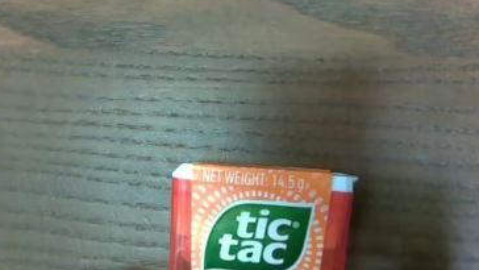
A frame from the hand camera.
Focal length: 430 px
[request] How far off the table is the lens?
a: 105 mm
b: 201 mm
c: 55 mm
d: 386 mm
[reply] a
